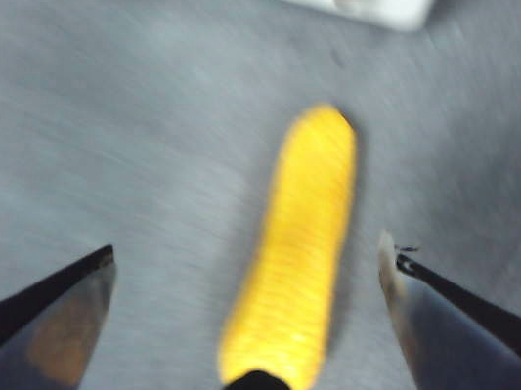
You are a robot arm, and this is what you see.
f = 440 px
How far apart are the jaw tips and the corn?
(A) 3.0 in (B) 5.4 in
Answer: A
